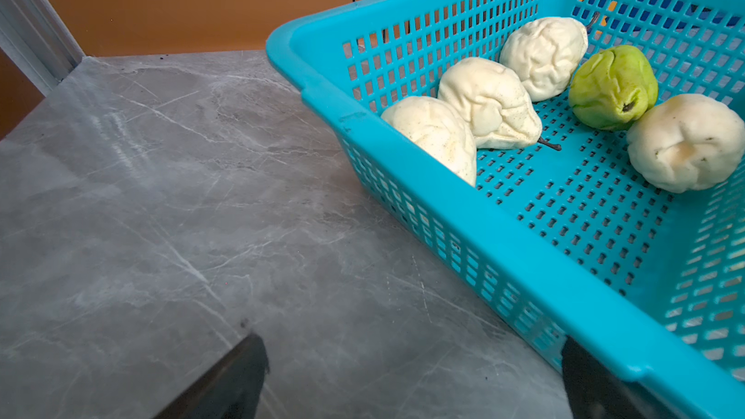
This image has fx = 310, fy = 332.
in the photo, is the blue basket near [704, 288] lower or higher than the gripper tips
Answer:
higher
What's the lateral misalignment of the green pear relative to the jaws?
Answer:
right 15.3 cm
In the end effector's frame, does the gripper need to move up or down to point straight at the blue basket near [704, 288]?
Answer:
down
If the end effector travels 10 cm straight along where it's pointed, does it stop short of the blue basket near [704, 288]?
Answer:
no
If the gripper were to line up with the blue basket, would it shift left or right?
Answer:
right
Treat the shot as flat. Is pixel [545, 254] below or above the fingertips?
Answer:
above
